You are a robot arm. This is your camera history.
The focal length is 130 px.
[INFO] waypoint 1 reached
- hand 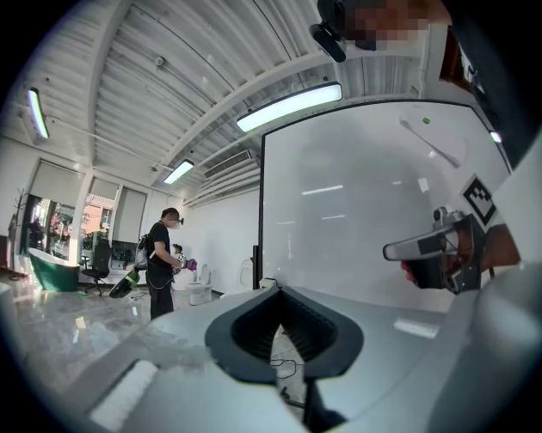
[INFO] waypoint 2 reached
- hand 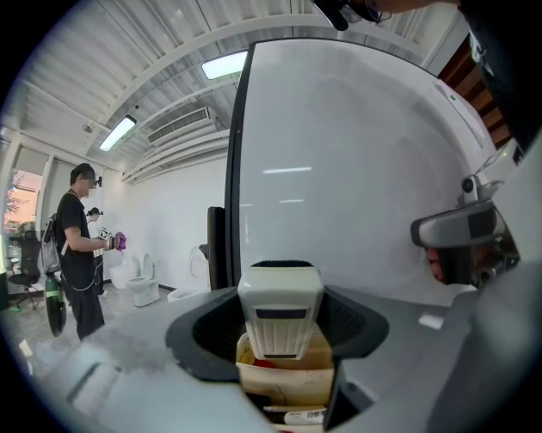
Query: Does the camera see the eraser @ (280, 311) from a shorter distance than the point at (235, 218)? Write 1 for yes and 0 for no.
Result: 1
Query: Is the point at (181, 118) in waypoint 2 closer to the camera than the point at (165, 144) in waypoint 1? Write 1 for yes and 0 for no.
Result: 1
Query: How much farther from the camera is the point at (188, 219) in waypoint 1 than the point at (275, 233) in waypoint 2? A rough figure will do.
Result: 3.4 m
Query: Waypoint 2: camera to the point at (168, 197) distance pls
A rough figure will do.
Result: around 1.9 m
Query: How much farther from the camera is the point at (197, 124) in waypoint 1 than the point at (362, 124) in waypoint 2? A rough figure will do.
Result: 1.3 m
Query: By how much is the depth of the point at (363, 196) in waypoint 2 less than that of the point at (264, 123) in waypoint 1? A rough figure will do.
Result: 1.2 m
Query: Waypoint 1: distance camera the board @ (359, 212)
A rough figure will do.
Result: around 0.3 m
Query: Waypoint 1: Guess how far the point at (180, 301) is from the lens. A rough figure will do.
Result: around 2.2 m
